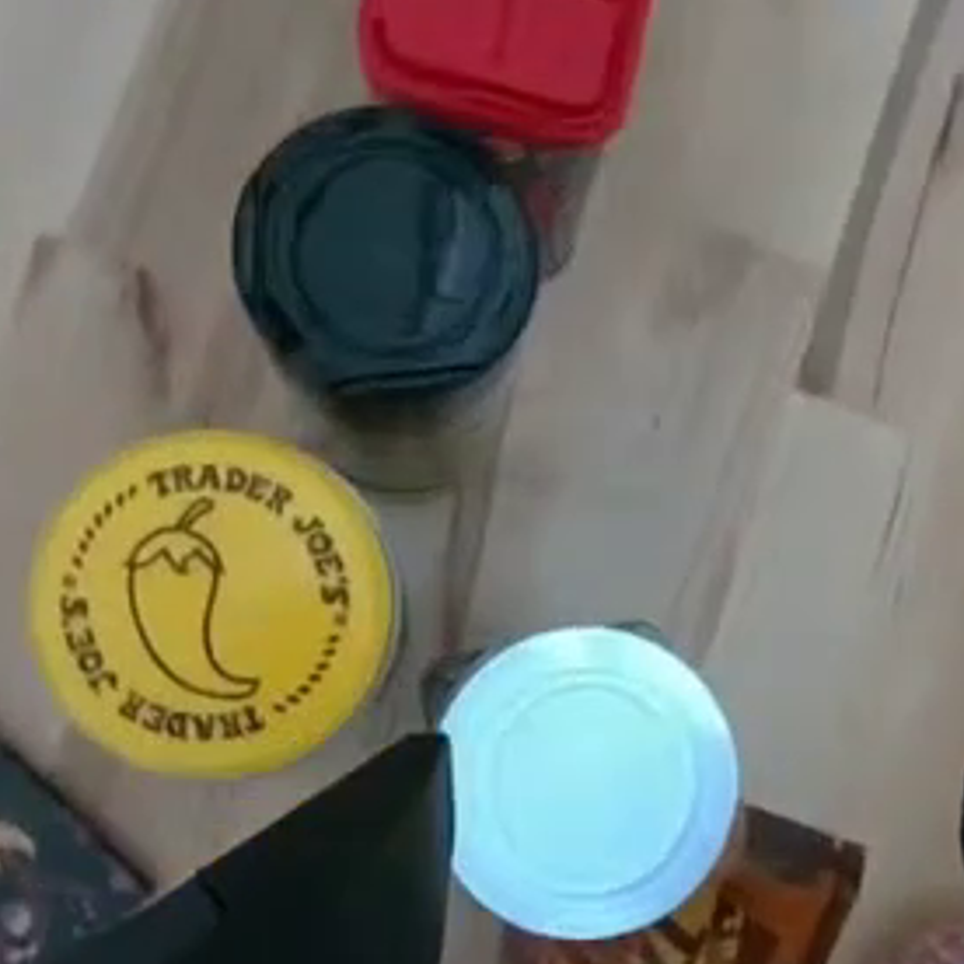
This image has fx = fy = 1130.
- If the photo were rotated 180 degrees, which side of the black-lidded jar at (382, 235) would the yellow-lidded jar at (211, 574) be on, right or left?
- Right
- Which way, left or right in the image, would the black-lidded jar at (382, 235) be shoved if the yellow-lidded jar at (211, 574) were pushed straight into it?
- Right
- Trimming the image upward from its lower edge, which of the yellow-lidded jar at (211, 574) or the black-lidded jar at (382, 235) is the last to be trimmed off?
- The black-lidded jar
